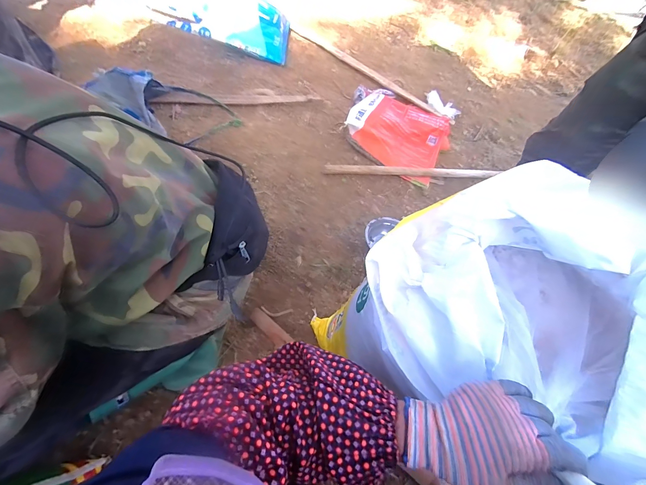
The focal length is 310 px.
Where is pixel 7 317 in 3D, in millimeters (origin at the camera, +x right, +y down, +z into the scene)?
(-311, 73, 309)

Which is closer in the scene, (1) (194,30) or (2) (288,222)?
(2) (288,222)

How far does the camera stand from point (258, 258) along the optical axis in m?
0.608

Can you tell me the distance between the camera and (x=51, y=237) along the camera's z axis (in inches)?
12.13

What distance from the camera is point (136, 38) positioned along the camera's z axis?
158.0cm

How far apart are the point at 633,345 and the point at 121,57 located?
2023mm

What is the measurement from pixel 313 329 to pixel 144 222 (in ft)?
1.834

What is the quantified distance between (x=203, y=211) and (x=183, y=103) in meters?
1.017

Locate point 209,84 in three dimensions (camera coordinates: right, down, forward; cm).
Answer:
(-52.2, -72.5, 144.6)

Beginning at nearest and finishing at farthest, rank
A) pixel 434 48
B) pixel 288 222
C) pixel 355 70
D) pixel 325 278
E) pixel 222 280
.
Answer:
pixel 222 280, pixel 325 278, pixel 288 222, pixel 355 70, pixel 434 48

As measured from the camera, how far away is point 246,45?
5.048 feet

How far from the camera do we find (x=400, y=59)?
2.041 meters

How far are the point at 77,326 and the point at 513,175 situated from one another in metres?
0.635

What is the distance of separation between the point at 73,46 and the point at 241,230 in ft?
5.301

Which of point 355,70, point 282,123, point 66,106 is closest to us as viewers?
point 66,106

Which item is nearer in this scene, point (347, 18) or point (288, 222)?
point (288, 222)

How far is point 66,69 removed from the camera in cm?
132.1

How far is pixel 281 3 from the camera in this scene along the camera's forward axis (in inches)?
85.76

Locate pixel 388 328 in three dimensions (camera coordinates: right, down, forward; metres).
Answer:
(0.085, 0.112, 0.408)

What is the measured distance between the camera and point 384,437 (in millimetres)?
289

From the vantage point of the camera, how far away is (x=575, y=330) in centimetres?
40.1

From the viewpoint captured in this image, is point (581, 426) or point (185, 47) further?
point (185, 47)

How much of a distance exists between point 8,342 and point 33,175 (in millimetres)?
170
